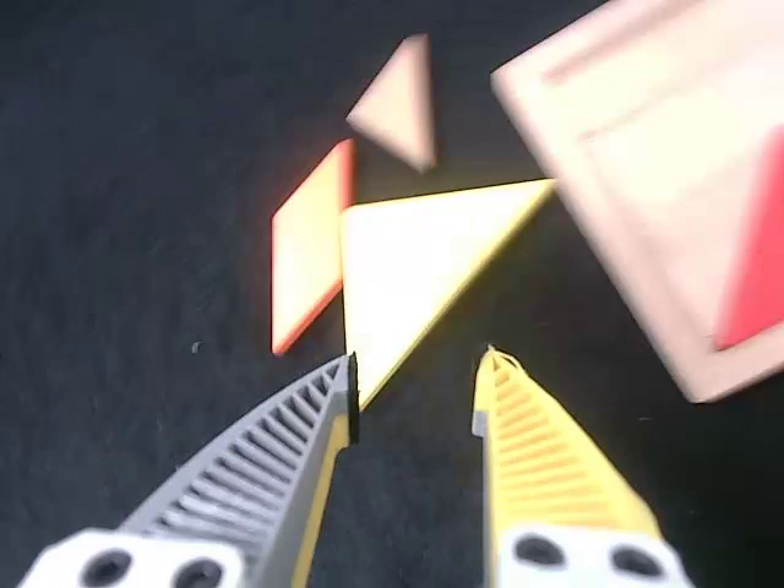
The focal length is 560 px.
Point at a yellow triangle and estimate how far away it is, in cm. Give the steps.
Location: (414, 251)
Endpoints: (355, 206), (458, 294)
Apparent span = √((458 − 355)² + (294 − 206)²) = 135 px
True span ≈ 4.8 cm
Distance = focal length × true span / apparent span = 560 × 4.8 / 135 = 19.9 cm
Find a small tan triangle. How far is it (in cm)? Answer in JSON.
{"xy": [393, 113], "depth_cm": 19.9}
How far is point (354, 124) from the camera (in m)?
0.203
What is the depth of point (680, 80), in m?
0.176
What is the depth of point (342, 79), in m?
0.207
